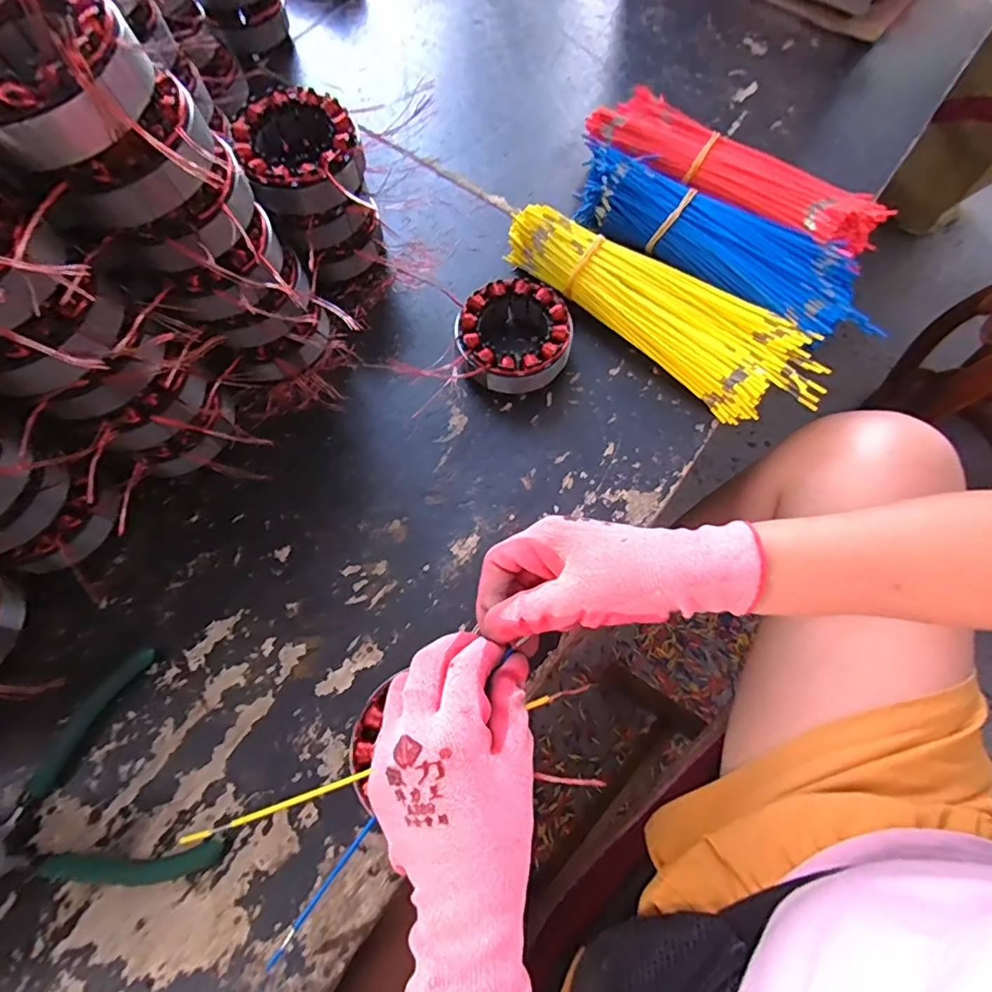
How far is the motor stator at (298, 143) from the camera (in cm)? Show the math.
Edges: (233, 149), (363, 150)
Actual span ≈ 9.3 cm
Apparent span = √((363 - 233)² + (150 - 149)²) = 130 px
Focal length ≈ 540 px
Depth = focal length × actual span / apparent span = 540 × 9.3 / 130 = 38.6 cm
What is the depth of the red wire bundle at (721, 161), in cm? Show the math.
Edges: (593, 110), (871, 244)
Actual span ≈ 27.8 cm
Apparent span = √((871 - 593)² + (244 - 110)²) = 309 px
Depth = focal length × actual span / apparent span = 540 × 27.8 / 309 = 48.6 cm
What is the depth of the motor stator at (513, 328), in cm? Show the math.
Edges: (454, 333), (573, 333)
Actual span ≈ 9.4 cm
Apparent span = 573 - 454 = 119 px
Depth = focal length × actual span / apparent span = 540 × 9.4 / 119 = 42.7 cm
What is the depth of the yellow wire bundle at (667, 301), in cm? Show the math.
Edges: (509, 249), (819, 403)
Actual span ≈ 28.0 cm
Apparent span = √((819 - 509)² + (403 - 249)²) = 346 px
Depth = focal length × actual span / apparent span = 540 × 28.0 / 346 = 43.7 cm
